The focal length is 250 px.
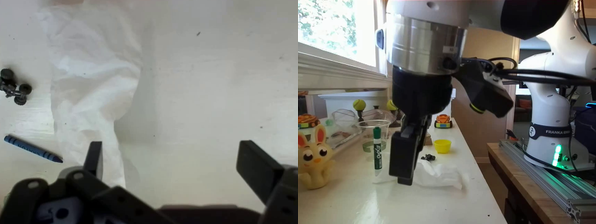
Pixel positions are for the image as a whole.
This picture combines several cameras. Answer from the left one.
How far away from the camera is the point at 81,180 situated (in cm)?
10.8

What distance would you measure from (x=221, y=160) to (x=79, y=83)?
0.534ft

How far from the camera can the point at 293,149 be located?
243 mm

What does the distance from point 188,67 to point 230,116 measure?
6.1 cm

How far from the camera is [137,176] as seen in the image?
310mm

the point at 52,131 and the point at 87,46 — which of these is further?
the point at 52,131

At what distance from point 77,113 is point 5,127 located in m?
0.17

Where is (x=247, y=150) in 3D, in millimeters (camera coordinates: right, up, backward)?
(57, -23, -154)

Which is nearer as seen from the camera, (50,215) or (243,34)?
(50,215)

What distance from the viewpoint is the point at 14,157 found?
35.3 cm

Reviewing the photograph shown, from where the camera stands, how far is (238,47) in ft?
0.69

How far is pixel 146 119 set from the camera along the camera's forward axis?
264mm

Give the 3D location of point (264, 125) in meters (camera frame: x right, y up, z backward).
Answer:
(0.102, -0.012, -0.237)

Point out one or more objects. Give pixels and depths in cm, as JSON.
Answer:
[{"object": "blue crayon", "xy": [33, 149], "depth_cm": 32.5}, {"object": "tabletop", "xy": [211, 93], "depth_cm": 23.3}, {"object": "white crumpled sheet", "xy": [95, 73], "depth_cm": 21.7}]

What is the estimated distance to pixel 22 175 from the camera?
14.58 inches

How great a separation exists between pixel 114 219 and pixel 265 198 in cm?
8.9

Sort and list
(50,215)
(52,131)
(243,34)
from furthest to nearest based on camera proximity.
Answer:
(52,131)
(243,34)
(50,215)

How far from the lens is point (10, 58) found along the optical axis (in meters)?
0.27
